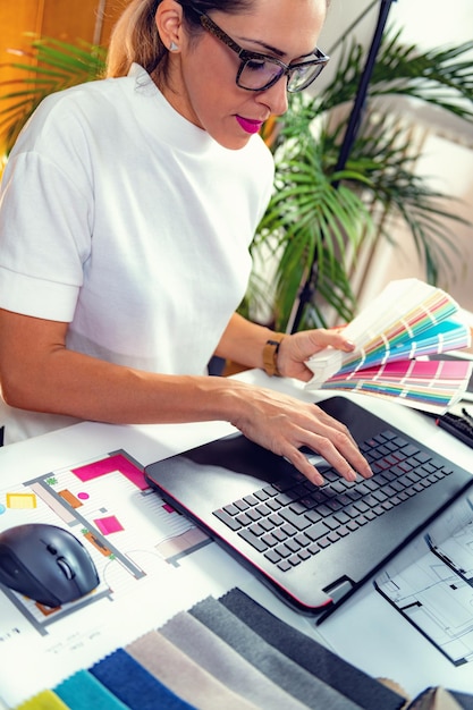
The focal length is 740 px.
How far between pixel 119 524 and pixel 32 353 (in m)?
0.29

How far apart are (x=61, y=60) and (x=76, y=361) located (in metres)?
1.06

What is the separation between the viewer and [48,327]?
97 centimetres

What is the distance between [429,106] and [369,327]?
4.72 ft

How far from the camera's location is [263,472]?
0.88 meters

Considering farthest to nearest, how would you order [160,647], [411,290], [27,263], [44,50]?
1. [44,50]
2. [411,290]
3. [27,263]
4. [160,647]

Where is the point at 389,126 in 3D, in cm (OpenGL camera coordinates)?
(49, 73, -237)

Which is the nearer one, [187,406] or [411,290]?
[187,406]

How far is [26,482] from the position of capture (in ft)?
2.67

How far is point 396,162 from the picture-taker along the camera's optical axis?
210 cm

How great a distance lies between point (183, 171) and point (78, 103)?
0.59ft

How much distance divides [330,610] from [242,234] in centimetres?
71

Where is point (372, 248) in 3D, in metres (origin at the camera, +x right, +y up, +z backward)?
(0.49, 0.38, -2.68)

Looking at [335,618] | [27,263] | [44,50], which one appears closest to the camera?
[335,618]

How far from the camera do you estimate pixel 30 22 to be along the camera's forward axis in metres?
2.57

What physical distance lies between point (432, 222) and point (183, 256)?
4.67 ft

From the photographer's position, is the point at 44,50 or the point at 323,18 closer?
the point at 323,18

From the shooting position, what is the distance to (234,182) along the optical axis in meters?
1.22

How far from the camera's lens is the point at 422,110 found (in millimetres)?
2361

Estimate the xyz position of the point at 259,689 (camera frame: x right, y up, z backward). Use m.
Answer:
(0.02, -0.27, -0.60)

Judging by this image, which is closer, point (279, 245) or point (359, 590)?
point (359, 590)

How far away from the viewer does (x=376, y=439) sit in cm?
102

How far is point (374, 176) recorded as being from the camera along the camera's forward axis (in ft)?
6.92
